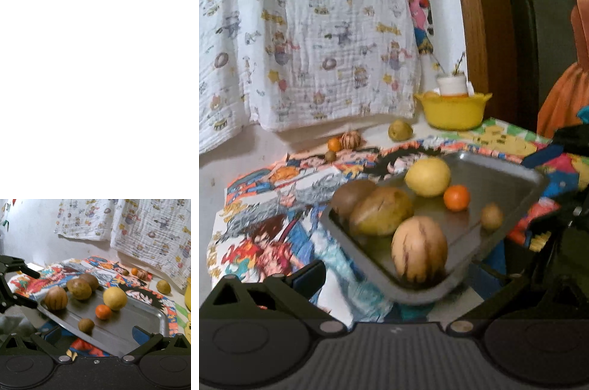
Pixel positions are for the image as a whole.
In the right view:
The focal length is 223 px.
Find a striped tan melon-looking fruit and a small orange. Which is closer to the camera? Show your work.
Striped tan melon-looking fruit: pixel (419, 248), depth ≈ 16.9 cm
Small orange: pixel (456, 197), depth ≈ 26.2 cm
Comparison: 16.9 < 26.2
Answer: striped tan melon-looking fruit
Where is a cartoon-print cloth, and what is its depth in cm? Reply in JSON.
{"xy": [274, 210], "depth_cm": 31.4}
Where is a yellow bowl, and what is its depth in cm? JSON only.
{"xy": [453, 113], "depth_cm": 52.8}
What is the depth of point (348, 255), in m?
0.212
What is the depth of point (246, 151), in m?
0.435
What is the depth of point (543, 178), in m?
0.290
